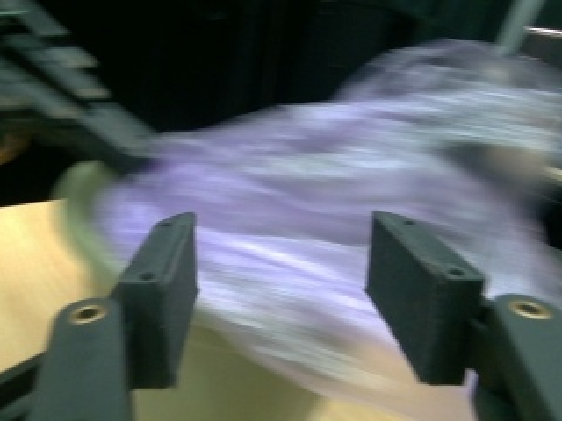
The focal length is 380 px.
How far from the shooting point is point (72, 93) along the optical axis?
18.2 cm

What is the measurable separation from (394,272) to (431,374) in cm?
2.3

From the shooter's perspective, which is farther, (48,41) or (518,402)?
(48,41)

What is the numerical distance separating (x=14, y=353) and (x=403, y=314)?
0.353 m

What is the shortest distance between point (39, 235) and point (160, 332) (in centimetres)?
48.1

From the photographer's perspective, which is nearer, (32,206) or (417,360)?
(417,360)

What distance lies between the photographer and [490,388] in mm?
70

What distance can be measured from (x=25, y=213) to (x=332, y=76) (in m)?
1.349

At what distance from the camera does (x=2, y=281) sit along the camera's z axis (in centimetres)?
37.8

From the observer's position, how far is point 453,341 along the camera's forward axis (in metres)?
0.078

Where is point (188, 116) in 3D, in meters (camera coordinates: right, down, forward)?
(-0.387, -0.393, 1.571)

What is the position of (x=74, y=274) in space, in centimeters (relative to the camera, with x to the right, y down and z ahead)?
(-23.5, 7.3, 41.6)

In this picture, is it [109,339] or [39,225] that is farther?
[39,225]

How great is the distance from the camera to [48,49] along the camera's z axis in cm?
18.4

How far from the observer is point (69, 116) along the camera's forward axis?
0.562 feet

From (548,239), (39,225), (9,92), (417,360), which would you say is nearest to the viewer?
(417,360)

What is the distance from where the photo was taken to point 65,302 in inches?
14.80

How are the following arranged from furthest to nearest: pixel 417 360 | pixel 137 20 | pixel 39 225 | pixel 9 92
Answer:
pixel 137 20
pixel 39 225
pixel 9 92
pixel 417 360

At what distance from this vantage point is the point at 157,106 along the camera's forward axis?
1461 millimetres

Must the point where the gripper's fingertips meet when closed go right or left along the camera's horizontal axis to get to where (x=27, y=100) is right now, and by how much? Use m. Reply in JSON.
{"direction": "left", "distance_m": 0.114}

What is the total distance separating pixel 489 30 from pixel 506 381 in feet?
7.035

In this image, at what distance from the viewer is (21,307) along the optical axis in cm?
35.5

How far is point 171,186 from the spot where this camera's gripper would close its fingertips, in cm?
10.3

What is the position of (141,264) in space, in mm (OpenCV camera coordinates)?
(-29, 11, 76)

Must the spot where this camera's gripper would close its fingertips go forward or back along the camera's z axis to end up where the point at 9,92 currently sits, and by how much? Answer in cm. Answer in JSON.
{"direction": "forward", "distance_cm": 4.7}

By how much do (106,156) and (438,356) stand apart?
0.164 m

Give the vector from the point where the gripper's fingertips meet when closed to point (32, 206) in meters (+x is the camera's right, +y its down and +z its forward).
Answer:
(-0.357, -0.013, 0.407)
